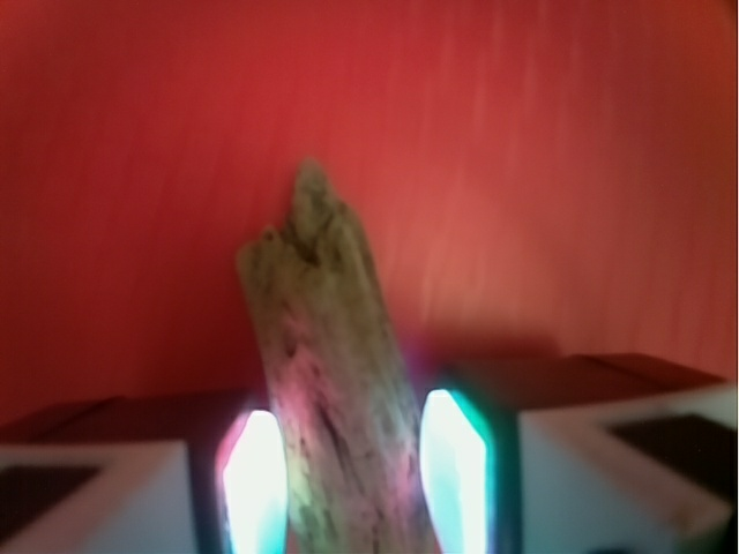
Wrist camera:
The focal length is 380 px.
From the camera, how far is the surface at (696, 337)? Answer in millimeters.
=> ~79 millimeters
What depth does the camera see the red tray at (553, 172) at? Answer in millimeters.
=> ~79 millimeters
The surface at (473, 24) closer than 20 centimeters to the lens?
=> Yes
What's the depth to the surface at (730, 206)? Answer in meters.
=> ~0.081 meters
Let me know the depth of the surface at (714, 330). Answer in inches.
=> ~3.1 inches
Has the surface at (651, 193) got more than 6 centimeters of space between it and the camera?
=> Yes
